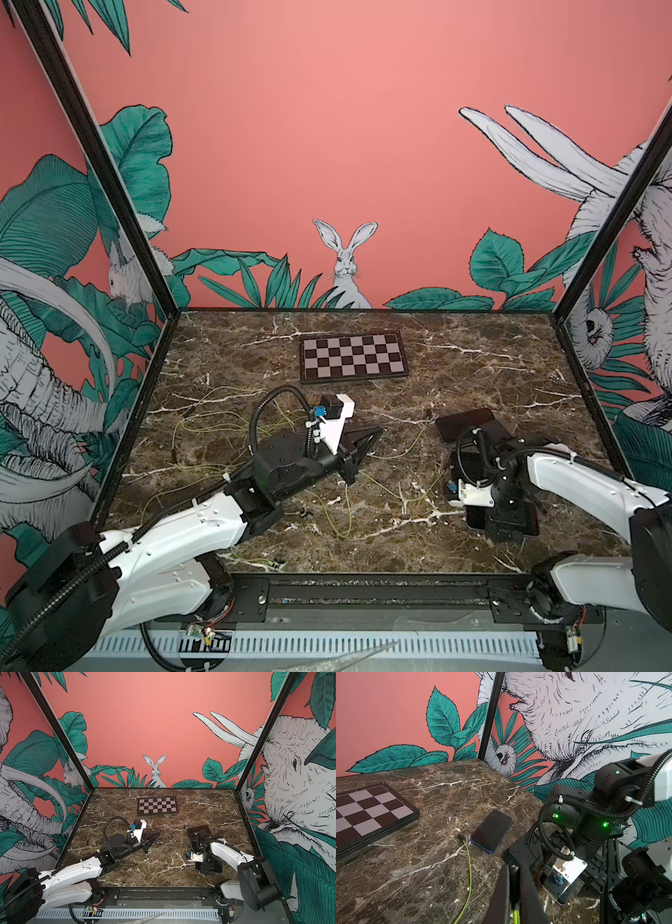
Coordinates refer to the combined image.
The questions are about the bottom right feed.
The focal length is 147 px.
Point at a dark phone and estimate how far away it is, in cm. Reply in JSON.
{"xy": [517, 852], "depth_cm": 39.2}
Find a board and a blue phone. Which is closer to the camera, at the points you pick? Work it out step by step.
Board: pixel (354, 816), depth ≈ 29.6 cm
Blue phone: pixel (491, 831), depth ≈ 41.9 cm
Compare the depths: 29.6 < 41.9
Answer: board
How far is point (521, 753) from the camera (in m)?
0.763
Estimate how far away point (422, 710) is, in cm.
53.3
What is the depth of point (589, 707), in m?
0.559
